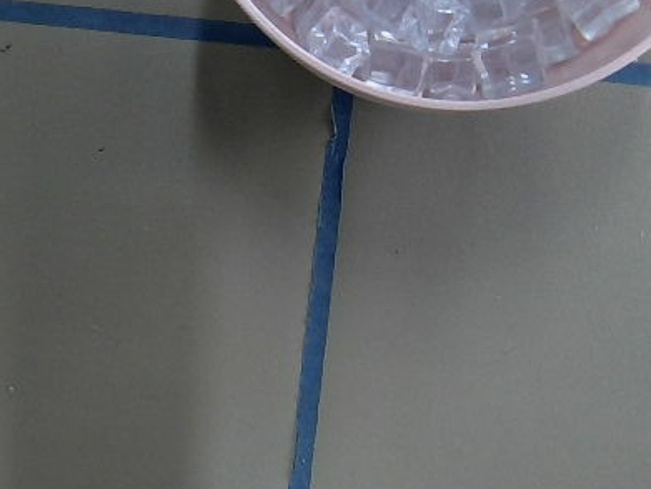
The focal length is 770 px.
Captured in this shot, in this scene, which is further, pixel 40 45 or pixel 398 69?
pixel 40 45

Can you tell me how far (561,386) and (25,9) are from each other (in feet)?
1.015

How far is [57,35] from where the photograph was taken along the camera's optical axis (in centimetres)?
36.3

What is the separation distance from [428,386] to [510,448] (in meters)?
0.049

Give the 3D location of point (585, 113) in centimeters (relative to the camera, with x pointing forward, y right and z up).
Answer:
(37.2, 12.1, 6.1)

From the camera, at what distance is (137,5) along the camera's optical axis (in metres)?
0.365

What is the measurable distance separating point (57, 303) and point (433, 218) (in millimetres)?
183

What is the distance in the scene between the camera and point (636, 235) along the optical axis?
1.219ft

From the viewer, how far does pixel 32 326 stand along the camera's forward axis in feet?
1.174

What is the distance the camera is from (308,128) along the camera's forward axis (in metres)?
0.366

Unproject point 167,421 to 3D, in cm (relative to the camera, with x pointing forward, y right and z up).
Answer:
(35.9, -7.5, -8.4)

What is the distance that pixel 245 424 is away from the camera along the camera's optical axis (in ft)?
1.182

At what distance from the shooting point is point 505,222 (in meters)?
0.369

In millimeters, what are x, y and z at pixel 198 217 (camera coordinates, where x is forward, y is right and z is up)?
(363, -60, 13)

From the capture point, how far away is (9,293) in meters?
0.358

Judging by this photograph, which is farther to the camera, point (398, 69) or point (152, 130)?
point (152, 130)

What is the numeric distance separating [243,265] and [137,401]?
8.3cm

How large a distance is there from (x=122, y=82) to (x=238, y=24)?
0.061 m

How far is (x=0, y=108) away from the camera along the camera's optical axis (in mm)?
361

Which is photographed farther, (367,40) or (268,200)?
(268,200)

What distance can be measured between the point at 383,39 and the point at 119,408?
0.673 feet
